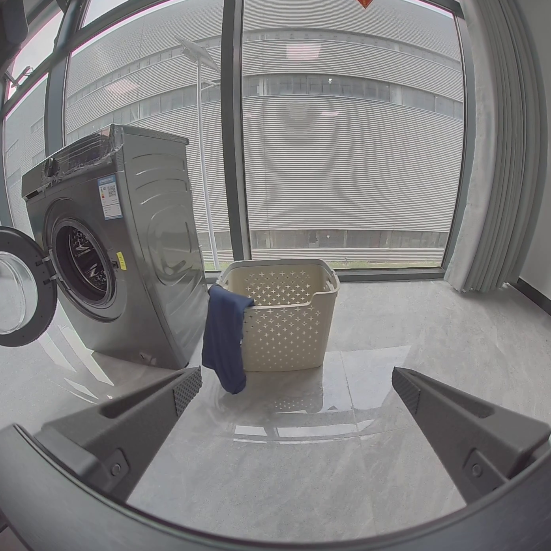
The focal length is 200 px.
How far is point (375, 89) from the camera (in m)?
0.891
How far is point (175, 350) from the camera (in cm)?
63.5
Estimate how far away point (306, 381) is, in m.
0.666
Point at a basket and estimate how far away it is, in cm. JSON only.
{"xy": [287, 327], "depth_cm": 59.9}
